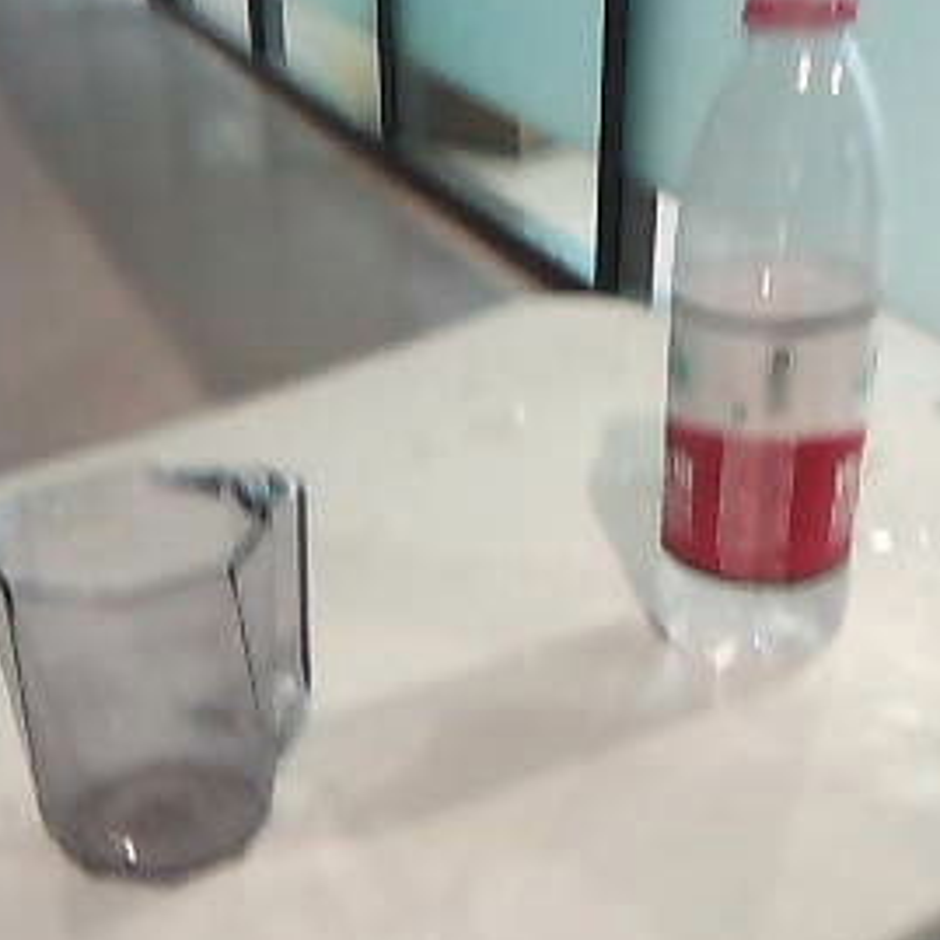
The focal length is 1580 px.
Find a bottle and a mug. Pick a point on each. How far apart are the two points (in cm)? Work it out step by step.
Bottle: pixel (774, 323), depth ~ 47.9 cm
Mug: pixel (152, 665), depth ~ 41.5 cm
Gap in the image plane ~ 20.6 cm
Depth gap = 47.9 - 41.5 = 6.4 cm
Straight-line distance = sqrt(gap in the image plane**2 + depth gap**2) = sqrt(20.6**2 + 6.4**2) = 21.6 cm
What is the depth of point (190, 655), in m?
0.417
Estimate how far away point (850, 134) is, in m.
0.466
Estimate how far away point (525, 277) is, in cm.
286.2
